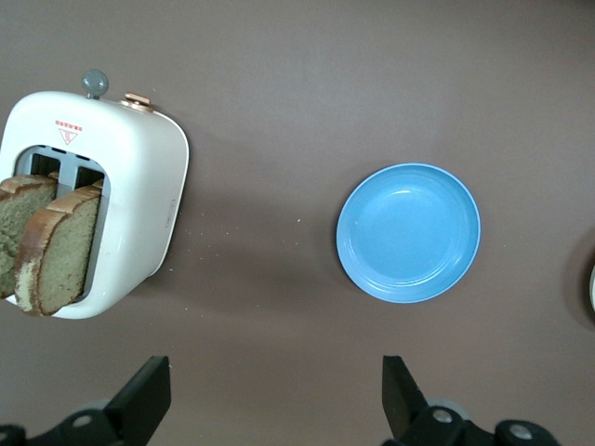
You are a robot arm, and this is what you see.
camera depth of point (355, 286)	538 mm.
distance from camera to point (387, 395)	140 mm.
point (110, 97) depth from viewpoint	474 mm.
